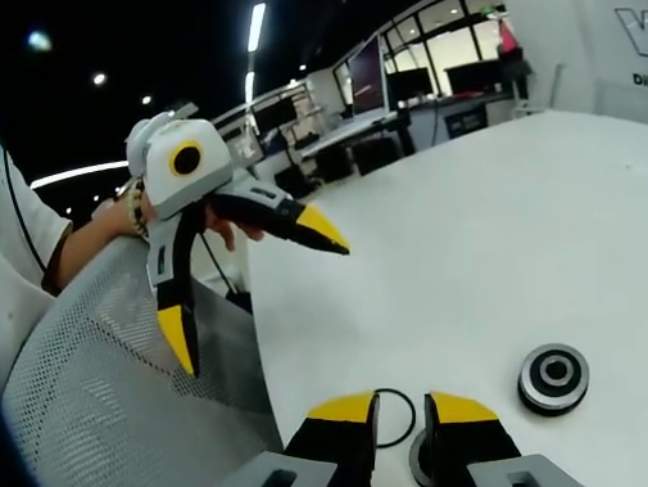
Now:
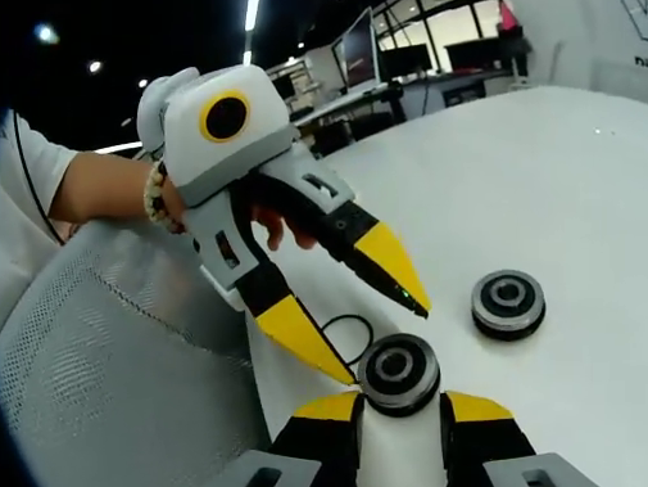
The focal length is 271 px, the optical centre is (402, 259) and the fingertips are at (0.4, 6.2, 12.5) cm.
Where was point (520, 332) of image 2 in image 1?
[566, 408]
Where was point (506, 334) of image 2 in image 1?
[552, 411]
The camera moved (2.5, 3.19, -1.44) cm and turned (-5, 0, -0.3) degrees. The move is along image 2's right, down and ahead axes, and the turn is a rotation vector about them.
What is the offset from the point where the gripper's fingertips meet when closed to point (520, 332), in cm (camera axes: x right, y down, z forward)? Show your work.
Same point in image 1: (566, 408)
Lens distortion: too large to triangulate
Depth ≈ 13.2 cm
Right of the camera ≈ 6.3 cm
Down from the camera ≈ 3.9 cm
From the fingertips = (right, down, depth) - fingertips = (6.3, 3.9, 13.2) - (0.4, 6.2, 12.5) = (5.9, -2.3, 0.7) cm
Between the fingers? no
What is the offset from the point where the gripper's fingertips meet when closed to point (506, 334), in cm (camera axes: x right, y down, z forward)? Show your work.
Same point in image 1: (552, 411)
Lens distortion: too large to triangulate
Depth ≈ 13.5 cm
Right of the camera ≈ 5.6 cm
Down from the camera ≈ 4.1 cm
From the fingertips = (right, down, depth) - fingertips = (5.6, 4.1, 13.5) - (0.4, 6.2, 12.5) = (5.2, -2.1, 1.0) cm
Between the fingers? no
